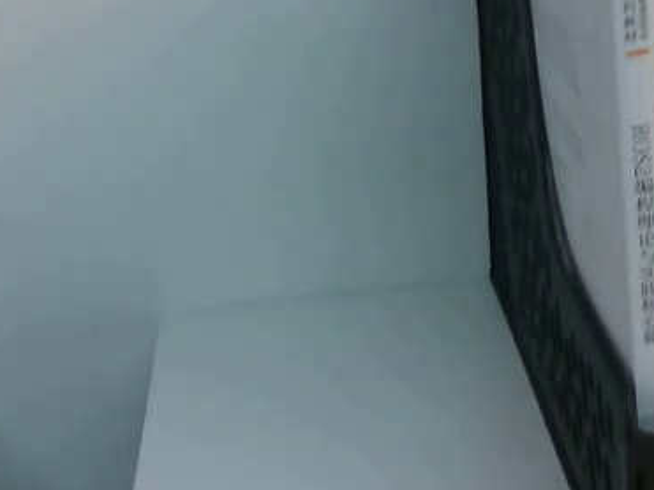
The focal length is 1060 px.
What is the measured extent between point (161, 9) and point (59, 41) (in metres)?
0.06

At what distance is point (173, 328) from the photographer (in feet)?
2.10

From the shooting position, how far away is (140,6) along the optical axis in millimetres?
559

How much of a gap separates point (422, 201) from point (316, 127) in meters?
0.08

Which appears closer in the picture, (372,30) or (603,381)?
(603,381)

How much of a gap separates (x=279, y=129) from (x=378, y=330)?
13.0cm

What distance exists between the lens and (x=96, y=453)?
0.70 m

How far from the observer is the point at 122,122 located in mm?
590

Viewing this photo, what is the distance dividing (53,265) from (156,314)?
0.223ft

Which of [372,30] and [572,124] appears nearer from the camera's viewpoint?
[572,124]

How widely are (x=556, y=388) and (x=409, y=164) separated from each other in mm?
174

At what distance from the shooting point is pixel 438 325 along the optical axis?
0.62 meters

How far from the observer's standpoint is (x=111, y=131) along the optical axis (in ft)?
1.94

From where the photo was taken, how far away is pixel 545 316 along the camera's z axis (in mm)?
506

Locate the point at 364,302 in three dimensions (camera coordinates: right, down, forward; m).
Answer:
(0.023, 0.035, 0.647)

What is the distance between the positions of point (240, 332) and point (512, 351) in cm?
15.9

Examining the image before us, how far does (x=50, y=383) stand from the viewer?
0.67m

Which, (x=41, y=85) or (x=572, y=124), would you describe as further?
(x=41, y=85)

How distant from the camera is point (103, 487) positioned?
71.2 cm

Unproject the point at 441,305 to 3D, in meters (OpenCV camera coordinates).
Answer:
(0.069, 0.036, 0.637)

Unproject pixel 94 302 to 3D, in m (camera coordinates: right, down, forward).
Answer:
(-0.141, 0.035, 0.643)
